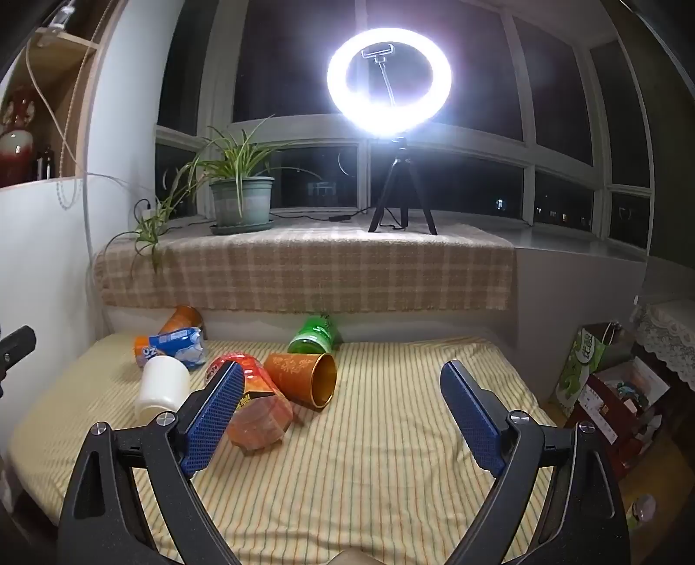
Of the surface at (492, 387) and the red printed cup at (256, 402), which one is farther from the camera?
the surface at (492, 387)

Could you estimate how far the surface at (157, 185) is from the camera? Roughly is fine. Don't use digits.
seventy-three centimetres

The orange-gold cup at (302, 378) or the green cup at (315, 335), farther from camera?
the green cup

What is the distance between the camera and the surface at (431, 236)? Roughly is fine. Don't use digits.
forty-six centimetres

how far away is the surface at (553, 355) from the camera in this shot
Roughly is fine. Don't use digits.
fifty-four centimetres

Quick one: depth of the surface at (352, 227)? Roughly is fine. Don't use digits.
fifty-six centimetres

